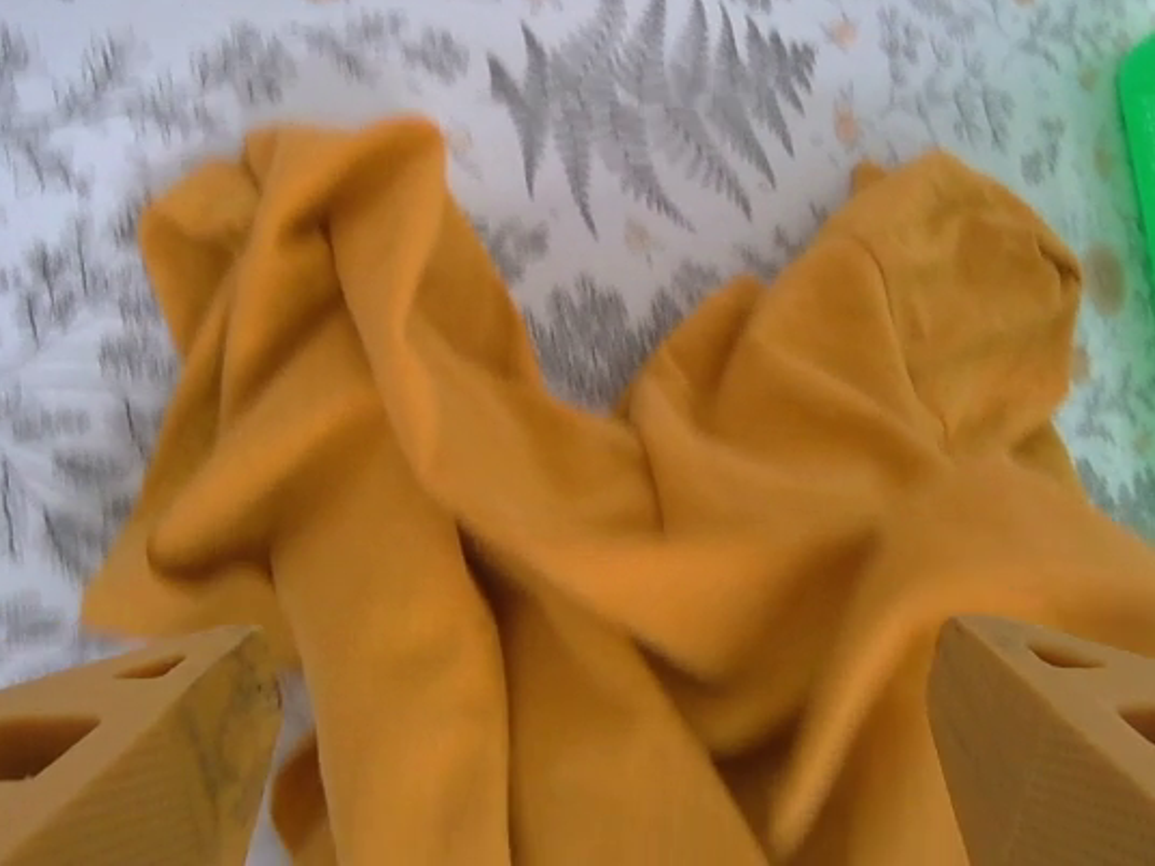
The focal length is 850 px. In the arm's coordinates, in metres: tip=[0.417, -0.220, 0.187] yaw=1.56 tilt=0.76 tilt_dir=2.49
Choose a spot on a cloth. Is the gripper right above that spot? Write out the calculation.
Cloth: pixel (634, 634)
Spot straight below the gripper: (361, 569)
Gap right in the image: about 0.053 m
Gap up in the image: about -0.015 m
Image right, in the arm's axes = (cos(yaw), sin(yaw)) = (cos(1.56), sin(1.56)) = (0.011, 1.000)
Image up, in the arm's axes = (-sin(yaw), cos(yaw)) = (-1.000, 0.011)
Move = gap right * image right + gap up * image up = 0.053 * (0.011, 1.000) + (-0.015) * (-1.000, 0.011) = (0.016, 0.053) m
Goal = tip + move = (0.417, -0.220) + (0.016, 0.053) = (0.433, -0.167) m
Length of the move = sqrt(0.016^2 + 0.053^2) = 0.055 m
Lined up (within 0.02 m)? 0.055 >= 0.02, so no
